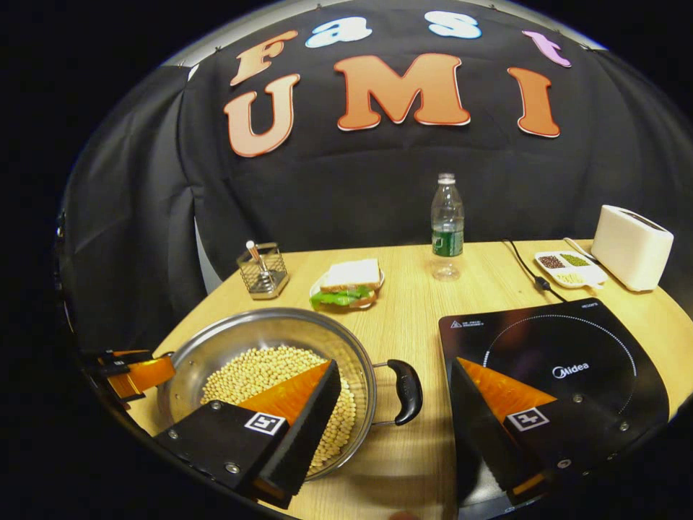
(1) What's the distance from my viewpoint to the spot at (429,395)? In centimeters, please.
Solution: 21.0cm
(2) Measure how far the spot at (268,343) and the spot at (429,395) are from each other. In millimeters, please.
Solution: 227mm
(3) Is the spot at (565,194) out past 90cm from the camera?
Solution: No
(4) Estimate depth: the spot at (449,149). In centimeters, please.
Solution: 49.5cm
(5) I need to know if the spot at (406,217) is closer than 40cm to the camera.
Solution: No
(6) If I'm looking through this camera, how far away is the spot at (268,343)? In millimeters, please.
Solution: 299mm
